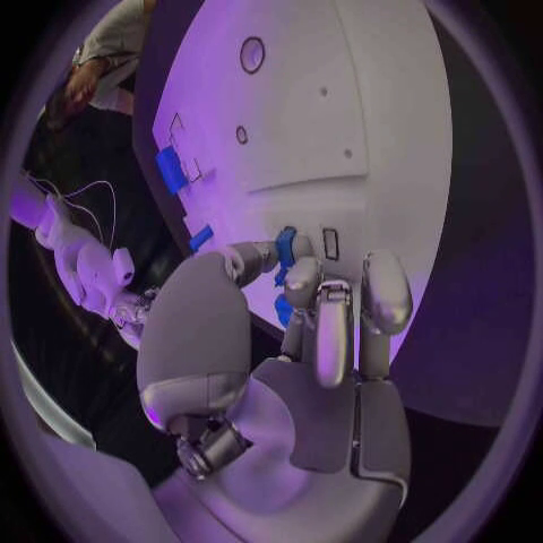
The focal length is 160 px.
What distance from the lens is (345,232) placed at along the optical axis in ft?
0.34

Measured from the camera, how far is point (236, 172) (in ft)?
0.44

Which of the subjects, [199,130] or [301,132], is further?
[199,130]

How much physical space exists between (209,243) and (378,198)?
0.26m

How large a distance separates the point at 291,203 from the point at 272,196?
0.02 metres

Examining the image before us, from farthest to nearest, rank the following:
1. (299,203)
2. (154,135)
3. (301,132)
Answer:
(154,135), (299,203), (301,132)

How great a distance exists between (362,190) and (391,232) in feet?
0.10

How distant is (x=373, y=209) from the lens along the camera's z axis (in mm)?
84

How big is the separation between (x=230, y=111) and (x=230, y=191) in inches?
2.88

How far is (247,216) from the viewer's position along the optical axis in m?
0.17

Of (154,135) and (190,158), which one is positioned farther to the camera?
(154,135)

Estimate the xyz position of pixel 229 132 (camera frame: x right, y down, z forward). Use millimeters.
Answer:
(-40, -100, 113)

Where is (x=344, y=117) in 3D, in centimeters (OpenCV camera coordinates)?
(3.9, -6.8, 6.2)

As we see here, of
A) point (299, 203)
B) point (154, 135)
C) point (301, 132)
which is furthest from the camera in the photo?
point (154, 135)

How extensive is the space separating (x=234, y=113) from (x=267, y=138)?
3.8 centimetres

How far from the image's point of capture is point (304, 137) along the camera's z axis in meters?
0.08

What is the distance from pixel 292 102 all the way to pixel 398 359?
0.768 feet

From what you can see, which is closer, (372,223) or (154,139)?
(372,223)

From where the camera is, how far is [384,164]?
0.07m

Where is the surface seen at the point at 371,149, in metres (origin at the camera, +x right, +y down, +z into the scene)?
(0.057, -0.056, 0.067)

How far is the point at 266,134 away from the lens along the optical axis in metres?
0.10

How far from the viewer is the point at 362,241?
0.10 m

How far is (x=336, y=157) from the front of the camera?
0.256 ft
